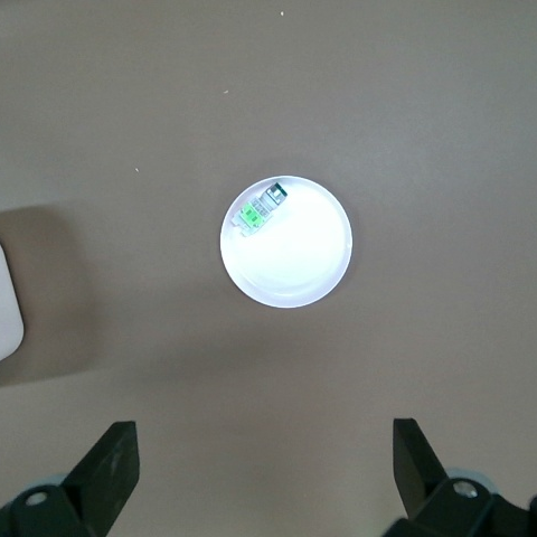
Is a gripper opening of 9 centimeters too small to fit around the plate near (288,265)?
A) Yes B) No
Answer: A) Yes
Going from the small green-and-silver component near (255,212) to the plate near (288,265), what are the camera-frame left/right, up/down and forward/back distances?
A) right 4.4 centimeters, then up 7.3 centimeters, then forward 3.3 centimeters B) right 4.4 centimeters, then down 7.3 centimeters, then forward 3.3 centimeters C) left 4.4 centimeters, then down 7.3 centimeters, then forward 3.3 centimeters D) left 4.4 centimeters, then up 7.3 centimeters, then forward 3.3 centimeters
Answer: B) right 4.4 centimeters, then down 7.3 centimeters, then forward 3.3 centimeters
